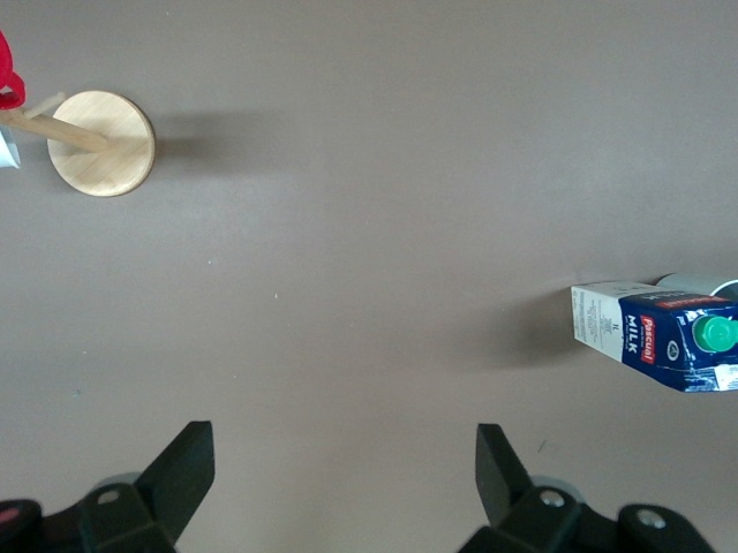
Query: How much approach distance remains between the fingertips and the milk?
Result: 9.6 inches
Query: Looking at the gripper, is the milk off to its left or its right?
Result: right
